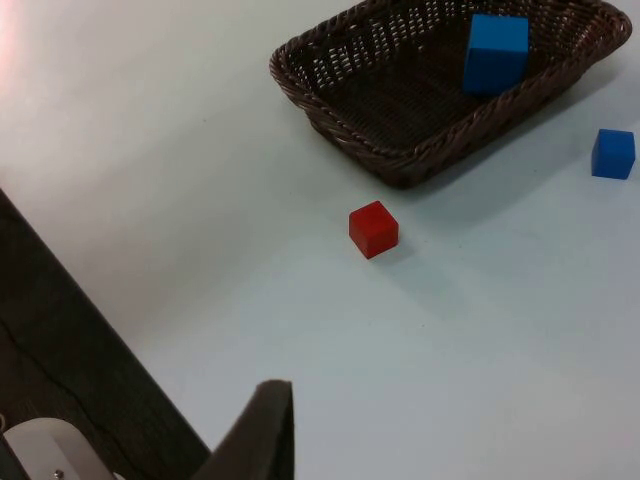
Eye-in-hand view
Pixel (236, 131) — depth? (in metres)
The camera is 0.594 metres from pixel (236, 131).
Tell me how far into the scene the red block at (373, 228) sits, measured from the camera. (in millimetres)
Approximately 469 millimetres.
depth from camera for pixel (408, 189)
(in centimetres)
About 53.0 centimetres.
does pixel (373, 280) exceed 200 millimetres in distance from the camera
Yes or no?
Yes
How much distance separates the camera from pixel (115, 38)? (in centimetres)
70.7 centimetres, roughly.
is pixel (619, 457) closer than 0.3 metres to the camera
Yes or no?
No
